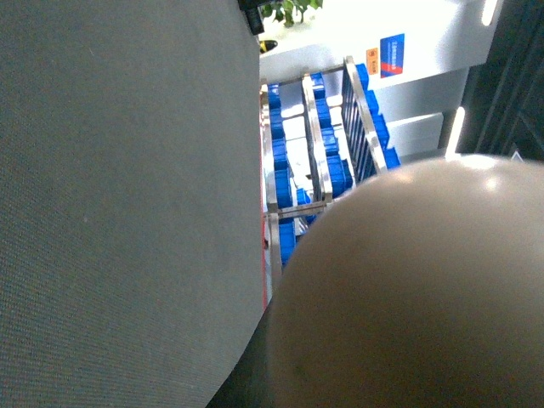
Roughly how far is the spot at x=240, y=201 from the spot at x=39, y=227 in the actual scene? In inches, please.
About 19.4 in
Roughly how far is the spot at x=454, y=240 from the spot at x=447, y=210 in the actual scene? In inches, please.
About 0.3 in
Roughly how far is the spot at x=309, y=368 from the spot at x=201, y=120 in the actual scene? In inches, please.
About 20.6 in
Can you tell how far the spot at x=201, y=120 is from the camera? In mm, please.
About 544 mm
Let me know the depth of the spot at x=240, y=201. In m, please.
About 0.702 m
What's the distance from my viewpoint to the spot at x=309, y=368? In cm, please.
About 7.2 cm
